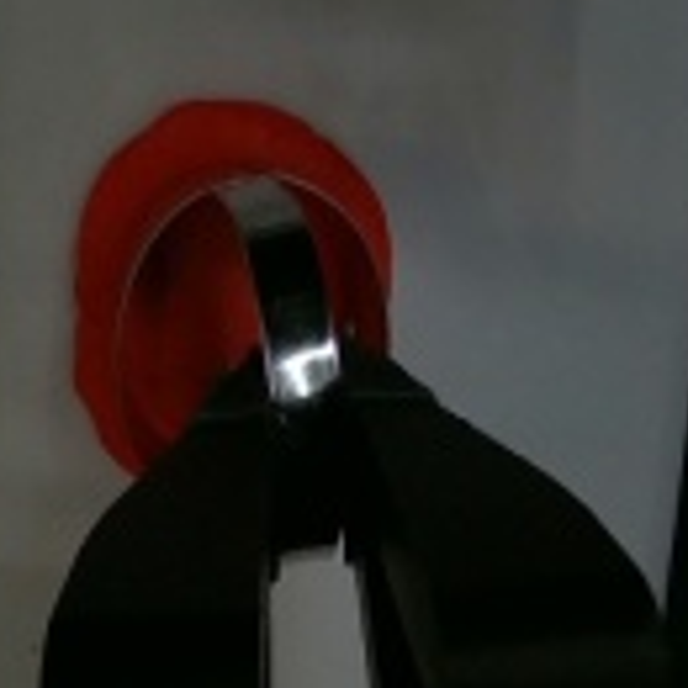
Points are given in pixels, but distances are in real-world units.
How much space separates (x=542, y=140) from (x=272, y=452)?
0.14 m

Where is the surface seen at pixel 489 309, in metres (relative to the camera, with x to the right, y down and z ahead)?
(0.038, -0.007, 0.225)

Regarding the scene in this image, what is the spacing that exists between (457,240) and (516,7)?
0.05 m

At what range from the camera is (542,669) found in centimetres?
7.4

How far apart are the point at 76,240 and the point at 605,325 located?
0.463 feet

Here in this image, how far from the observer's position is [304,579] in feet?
0.74

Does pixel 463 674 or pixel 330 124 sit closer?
pixel 463 674

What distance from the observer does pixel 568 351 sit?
23.0 centimetres

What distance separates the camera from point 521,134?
8.64 inches

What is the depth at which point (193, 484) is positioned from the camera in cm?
9.5

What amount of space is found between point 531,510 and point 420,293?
134mm

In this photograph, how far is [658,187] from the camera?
0.749ft

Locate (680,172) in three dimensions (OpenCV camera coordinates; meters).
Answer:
(0.089, -0.035, 0.229)

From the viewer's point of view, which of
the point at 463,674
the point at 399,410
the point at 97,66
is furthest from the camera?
the point at 97,66

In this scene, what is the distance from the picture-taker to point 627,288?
231 mm

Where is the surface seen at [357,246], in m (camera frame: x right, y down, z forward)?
(0.003, -0.018, 0.207)

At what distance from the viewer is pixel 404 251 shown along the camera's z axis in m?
0.22

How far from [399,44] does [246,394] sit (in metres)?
0.12

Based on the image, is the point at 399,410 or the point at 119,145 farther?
the point at 119,145

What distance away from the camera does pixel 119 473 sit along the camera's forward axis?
21.4cm

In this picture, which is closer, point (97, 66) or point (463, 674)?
point (463, 674)

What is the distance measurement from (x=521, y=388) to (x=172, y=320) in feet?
0.31

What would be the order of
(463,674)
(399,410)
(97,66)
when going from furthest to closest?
(97,66), (399,410), (463,674)
